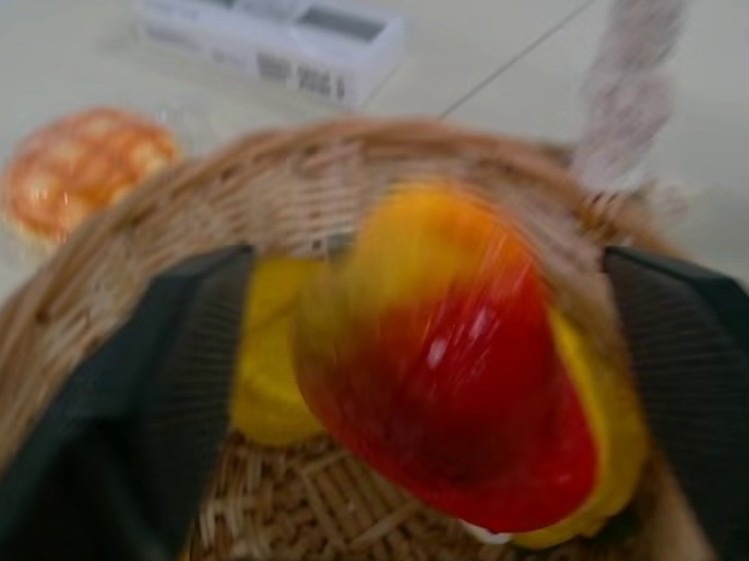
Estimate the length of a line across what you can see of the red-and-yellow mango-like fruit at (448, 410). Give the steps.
Physical size ≈ 4.9 cm
Edges: (393, 480), (546, 287)
Apparent size = sqrt((546 - 393)^2 + (480 - 287)^2) = 246 px
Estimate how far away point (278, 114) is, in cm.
36.3
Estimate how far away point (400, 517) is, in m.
0.194
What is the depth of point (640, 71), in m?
0.140
